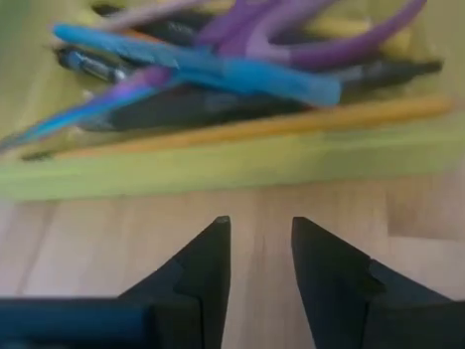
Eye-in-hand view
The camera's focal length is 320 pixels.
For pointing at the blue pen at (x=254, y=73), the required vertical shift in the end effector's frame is up.
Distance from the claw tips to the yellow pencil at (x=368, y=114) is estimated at 2.0 in.
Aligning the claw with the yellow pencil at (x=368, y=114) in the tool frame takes 1.2 in to the right and 1.5 in up.
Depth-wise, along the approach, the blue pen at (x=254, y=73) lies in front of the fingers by 1.2 in.
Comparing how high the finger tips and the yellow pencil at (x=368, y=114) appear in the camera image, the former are lower.
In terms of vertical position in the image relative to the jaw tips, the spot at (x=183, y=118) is further up.
